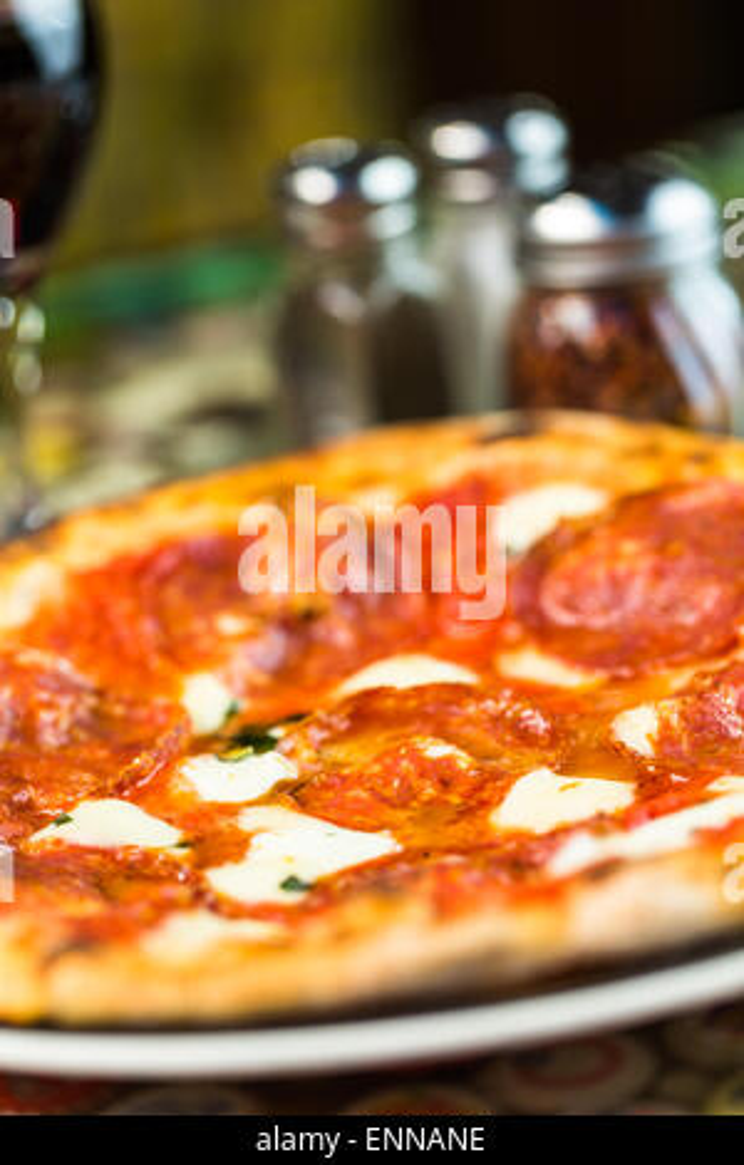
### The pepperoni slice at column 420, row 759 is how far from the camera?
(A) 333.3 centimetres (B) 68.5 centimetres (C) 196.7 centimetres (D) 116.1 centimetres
B

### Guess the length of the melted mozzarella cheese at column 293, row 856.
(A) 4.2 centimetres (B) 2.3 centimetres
A

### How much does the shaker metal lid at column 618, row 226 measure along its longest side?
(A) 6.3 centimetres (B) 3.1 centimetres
A

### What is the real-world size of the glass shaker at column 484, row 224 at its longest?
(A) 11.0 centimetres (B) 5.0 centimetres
A

